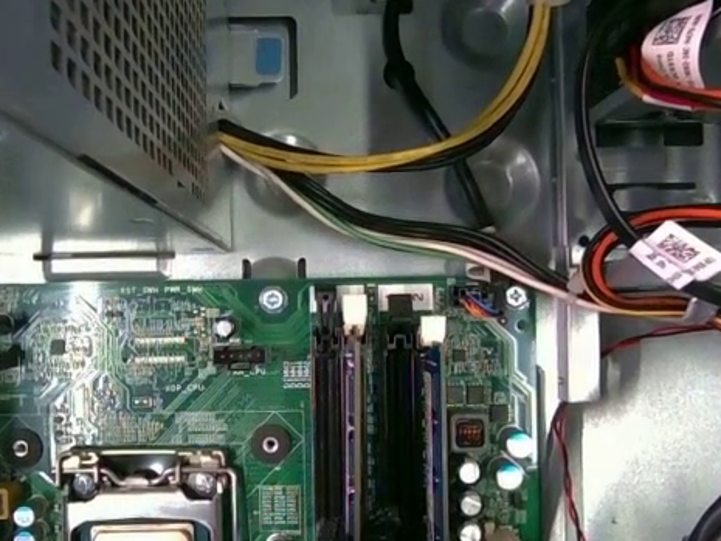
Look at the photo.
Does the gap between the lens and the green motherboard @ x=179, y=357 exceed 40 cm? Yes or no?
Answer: No.
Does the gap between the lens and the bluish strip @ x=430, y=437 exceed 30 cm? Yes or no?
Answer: No.
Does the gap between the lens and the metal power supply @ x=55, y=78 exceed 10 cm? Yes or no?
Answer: No.
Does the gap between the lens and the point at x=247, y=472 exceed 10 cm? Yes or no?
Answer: Yes.
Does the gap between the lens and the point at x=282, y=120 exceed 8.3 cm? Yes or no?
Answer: Yes.
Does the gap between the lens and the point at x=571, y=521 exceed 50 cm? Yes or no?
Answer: No.
